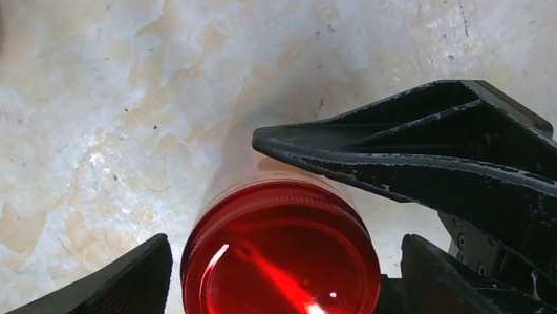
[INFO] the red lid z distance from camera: 5.5 inches.
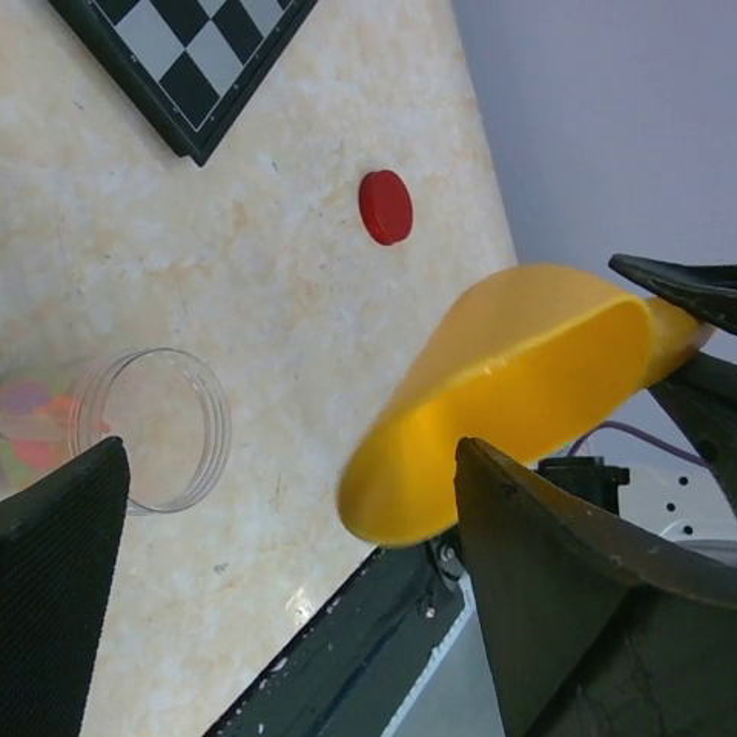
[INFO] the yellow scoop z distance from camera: 6.4 inches.
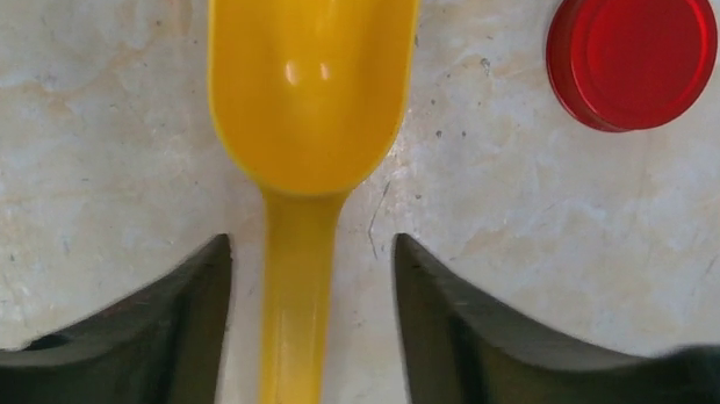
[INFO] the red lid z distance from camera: 7.3 inches.
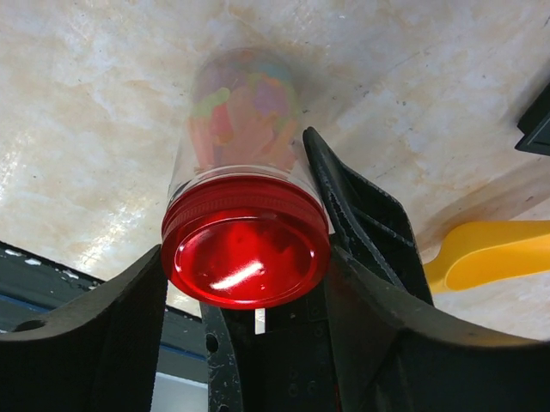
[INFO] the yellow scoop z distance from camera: 11.7 inches.
